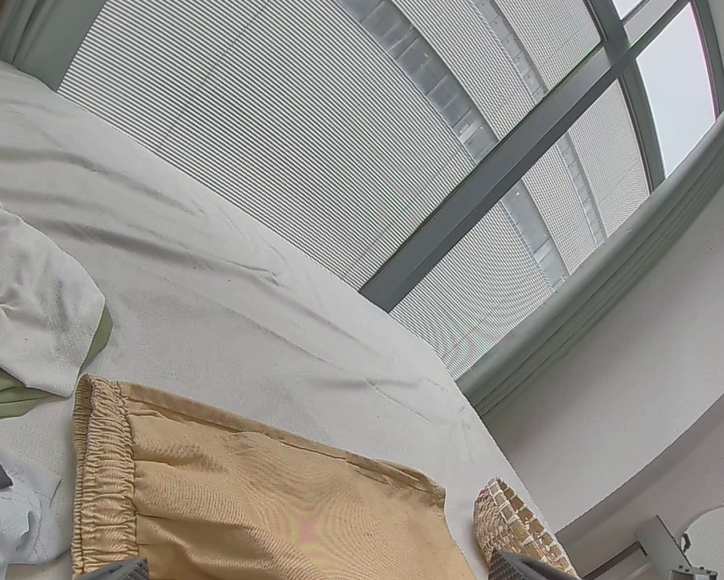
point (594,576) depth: 165.8 cm
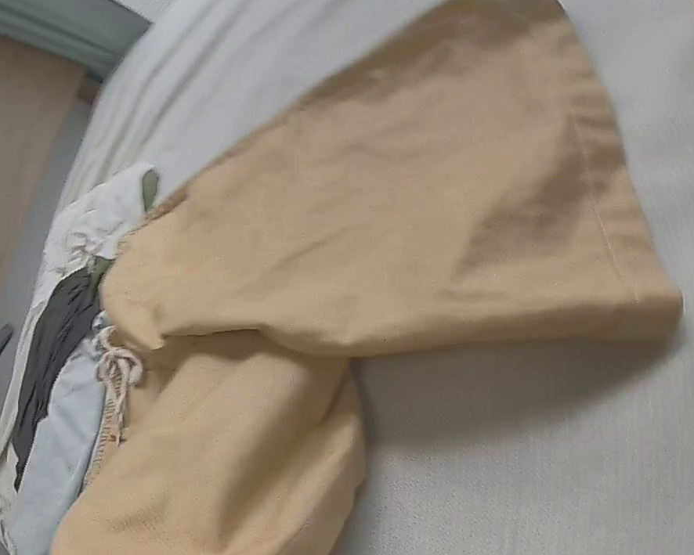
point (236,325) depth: 19.8 cm
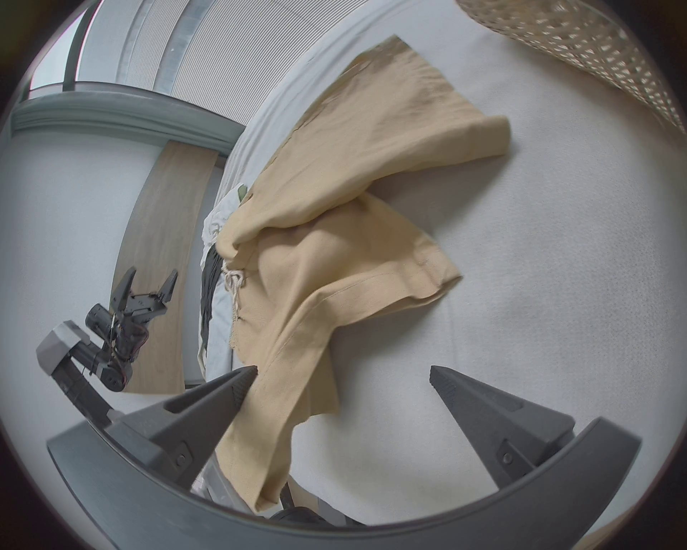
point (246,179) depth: 46.5 cm
